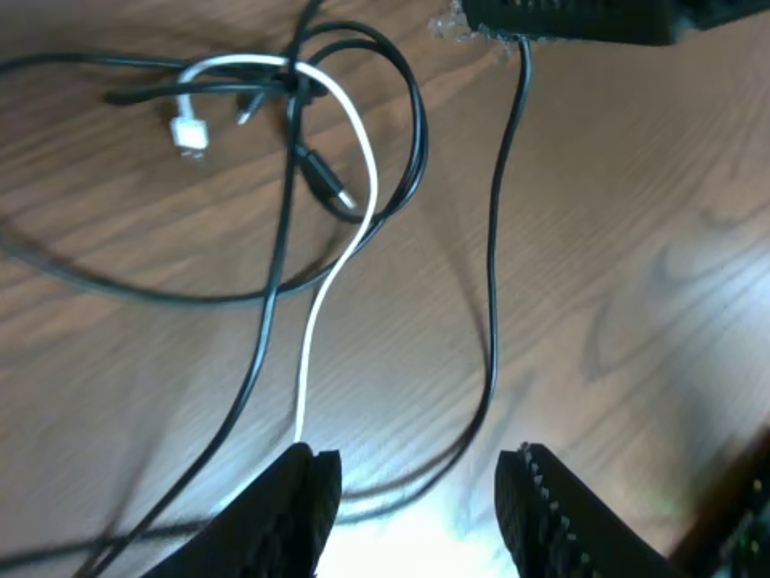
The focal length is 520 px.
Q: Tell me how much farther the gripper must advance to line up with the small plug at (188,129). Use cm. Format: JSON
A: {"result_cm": 19.8}
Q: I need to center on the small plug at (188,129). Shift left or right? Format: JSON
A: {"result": "left"}
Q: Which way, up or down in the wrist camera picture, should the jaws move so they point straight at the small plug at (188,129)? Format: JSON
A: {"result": "up"}
